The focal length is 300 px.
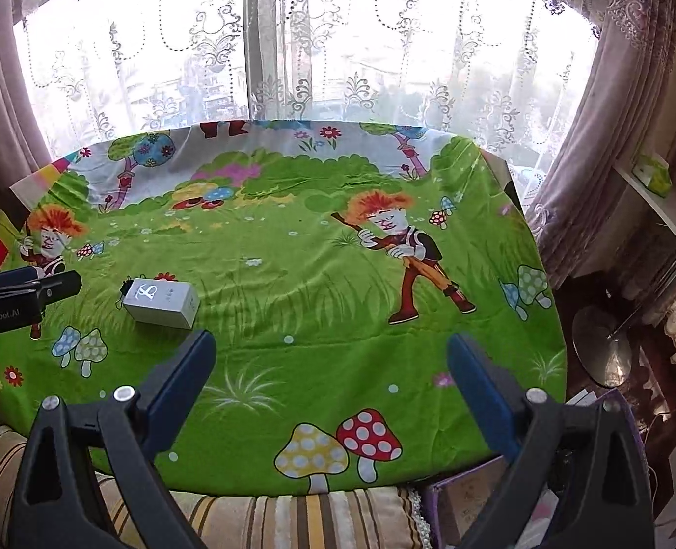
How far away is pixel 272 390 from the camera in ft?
0.915

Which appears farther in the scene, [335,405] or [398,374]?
[398,374]

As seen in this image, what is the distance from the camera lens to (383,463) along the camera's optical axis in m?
0.236

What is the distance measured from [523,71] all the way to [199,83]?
2.712 feet

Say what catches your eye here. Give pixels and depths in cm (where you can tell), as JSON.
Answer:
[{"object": "striped cushion", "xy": [279, 529]}, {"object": "box", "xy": [162, 303], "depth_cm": 29.1}]

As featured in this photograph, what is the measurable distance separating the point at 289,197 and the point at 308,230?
0.088m

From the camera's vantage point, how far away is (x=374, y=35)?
493mm

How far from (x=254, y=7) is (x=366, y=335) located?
664 mm

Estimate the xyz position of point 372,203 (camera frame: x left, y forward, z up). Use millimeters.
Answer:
(-58, 490, 118)

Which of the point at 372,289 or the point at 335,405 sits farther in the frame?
the point at 372,289

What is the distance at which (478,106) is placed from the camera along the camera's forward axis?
0.634 meters

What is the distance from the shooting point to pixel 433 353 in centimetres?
31.4

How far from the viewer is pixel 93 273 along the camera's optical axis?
34.9 cm

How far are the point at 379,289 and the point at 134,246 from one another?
0.372m

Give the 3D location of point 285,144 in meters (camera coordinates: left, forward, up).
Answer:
(0.105, 0.558, 0.258)

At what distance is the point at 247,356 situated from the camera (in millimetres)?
300

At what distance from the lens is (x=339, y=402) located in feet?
0.903
